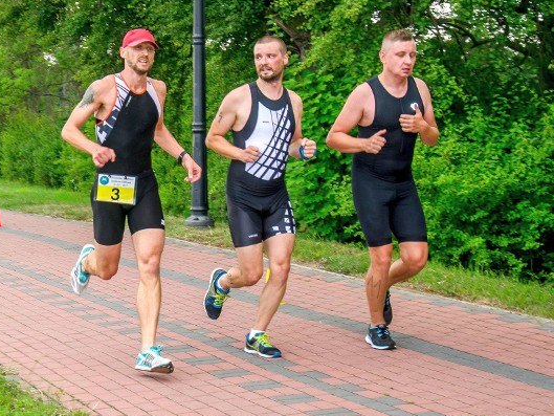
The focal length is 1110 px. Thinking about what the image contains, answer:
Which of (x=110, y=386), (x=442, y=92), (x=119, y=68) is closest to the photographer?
(x=110, y=386)

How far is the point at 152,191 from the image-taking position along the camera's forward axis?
753 cm

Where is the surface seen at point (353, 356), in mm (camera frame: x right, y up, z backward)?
(539, -1049, -7821)

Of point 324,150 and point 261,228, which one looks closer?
point 261,228

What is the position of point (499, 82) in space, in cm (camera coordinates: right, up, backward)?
(287, 162, -1435)

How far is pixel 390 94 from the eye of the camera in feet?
25.9

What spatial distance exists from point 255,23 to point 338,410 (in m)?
13.7

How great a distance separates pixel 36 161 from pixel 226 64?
64.4 feet

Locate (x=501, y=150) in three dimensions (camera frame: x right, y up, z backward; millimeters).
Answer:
(2555, 657, -12664)

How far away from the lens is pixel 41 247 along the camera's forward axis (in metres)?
14.4

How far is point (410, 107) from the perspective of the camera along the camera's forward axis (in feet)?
26.0

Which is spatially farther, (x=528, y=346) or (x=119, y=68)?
(x=119, y=68)

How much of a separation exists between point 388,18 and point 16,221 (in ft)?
26.0

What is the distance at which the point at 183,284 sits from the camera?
36.6ft

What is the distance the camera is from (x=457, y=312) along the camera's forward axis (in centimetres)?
956

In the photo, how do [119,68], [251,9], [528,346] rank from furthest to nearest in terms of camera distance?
1. [119,68]
2. [251,9]
3. [528,346]

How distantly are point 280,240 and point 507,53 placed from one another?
24.4 ft

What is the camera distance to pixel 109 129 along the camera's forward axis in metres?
7.35

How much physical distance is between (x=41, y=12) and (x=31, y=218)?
8356mm

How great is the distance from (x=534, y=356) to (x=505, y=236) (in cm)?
502

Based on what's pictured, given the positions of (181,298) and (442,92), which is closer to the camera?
(181,298)

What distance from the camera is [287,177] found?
602 inches

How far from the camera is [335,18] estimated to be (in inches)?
538
